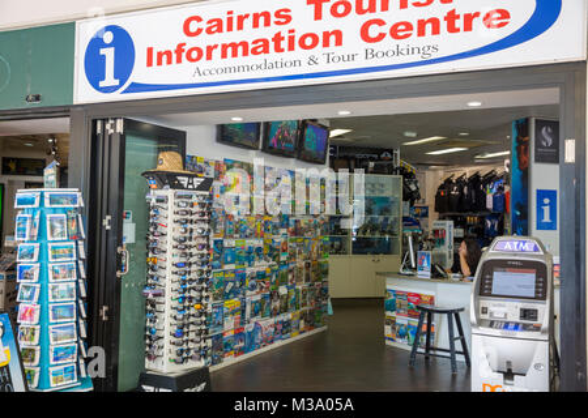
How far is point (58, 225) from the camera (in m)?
3.961
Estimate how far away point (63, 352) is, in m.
3.922
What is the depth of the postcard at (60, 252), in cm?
397.1
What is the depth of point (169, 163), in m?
4.324
